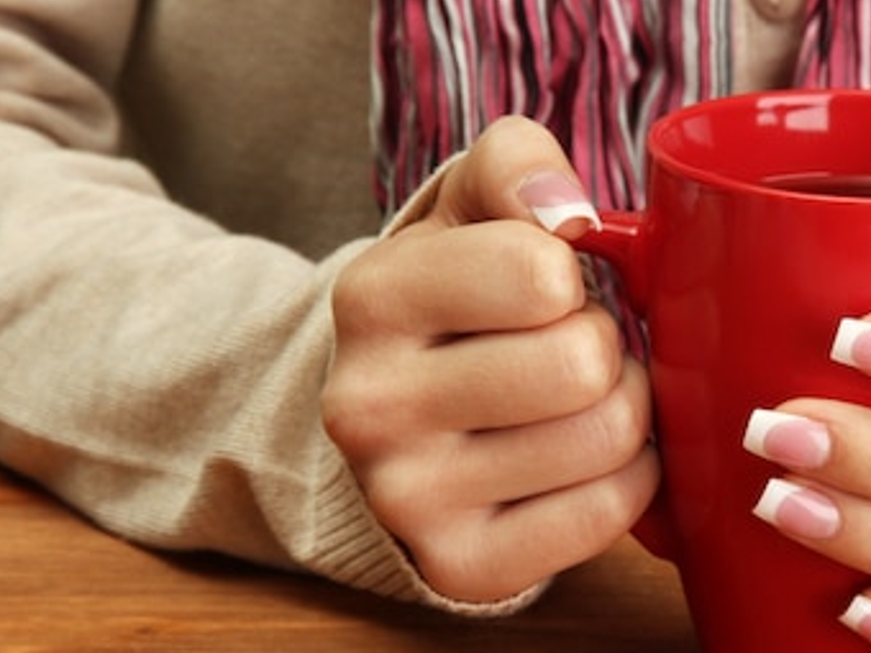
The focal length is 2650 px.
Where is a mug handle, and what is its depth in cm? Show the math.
Location: (636, 290)
Opposite edges: (613, 211), (667, 559)
Size in pixels = sqrt((667 - 613)^2 + (559 - 211)^2) = 352 px
Actual size ≈ 6.8 cm
Depth = focal length * actual size / size in pixels = 2650 * 6.8 / 352 = 51.2 cm
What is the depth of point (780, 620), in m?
0.512
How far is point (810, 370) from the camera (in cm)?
48.3
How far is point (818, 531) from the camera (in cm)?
49.0
